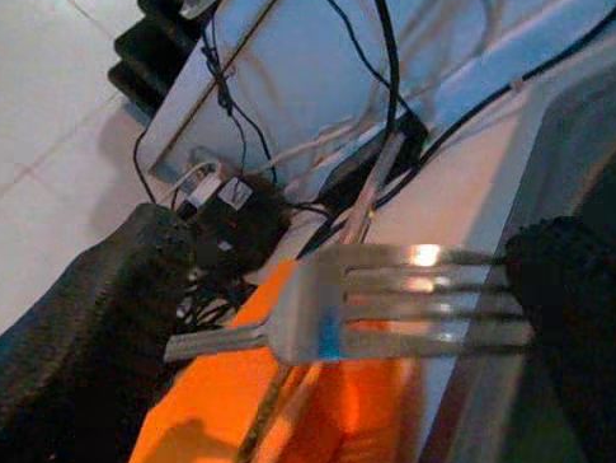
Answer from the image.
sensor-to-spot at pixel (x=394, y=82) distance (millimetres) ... 387
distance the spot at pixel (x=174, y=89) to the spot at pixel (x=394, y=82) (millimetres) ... 347
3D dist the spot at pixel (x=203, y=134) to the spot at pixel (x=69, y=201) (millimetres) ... 248
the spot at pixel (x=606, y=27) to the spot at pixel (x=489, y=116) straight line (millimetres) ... 102
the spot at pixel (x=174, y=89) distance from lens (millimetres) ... 633
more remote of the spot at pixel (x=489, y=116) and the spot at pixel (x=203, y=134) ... spot at pixel (x=203, y=134)
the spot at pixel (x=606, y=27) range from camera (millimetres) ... 336
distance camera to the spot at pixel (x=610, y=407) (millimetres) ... 73
